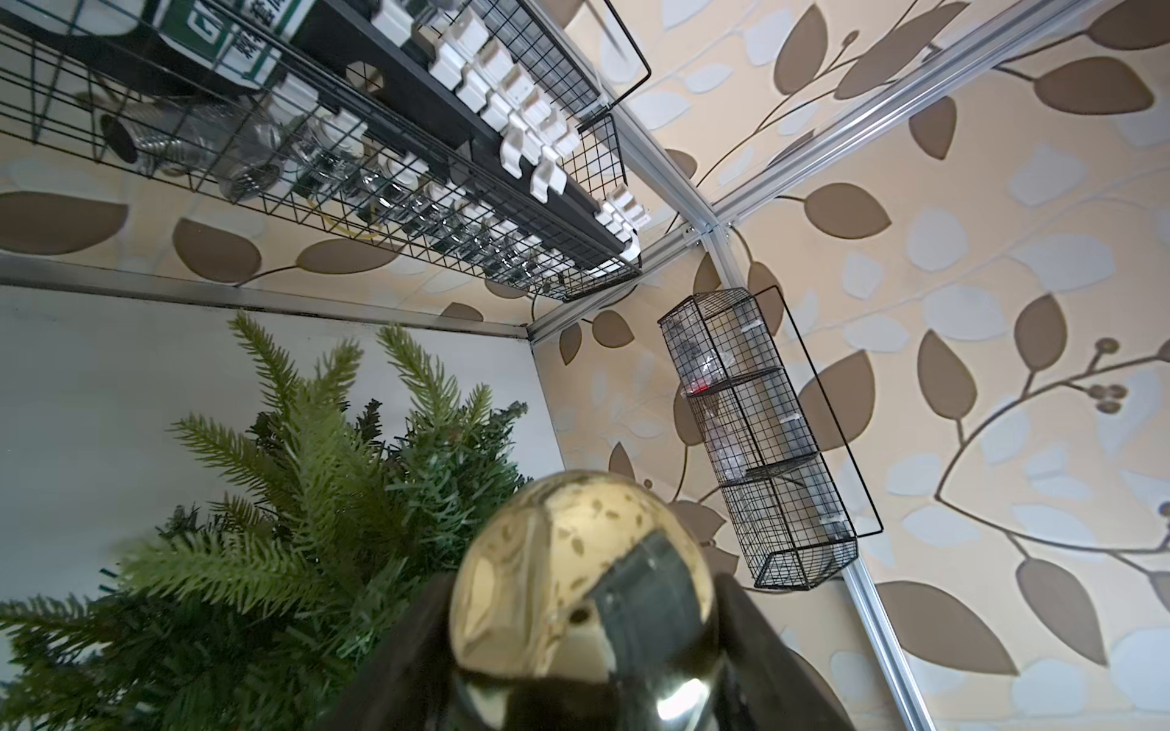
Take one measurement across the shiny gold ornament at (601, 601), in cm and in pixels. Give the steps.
Real size: about 4.9 cm
Endpoints: (452, 601), (714, 601)
Size in pixels = 714 - 452 = 262 px
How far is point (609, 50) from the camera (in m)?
0.357
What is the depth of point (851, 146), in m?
0.590
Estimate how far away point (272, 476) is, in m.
0.244
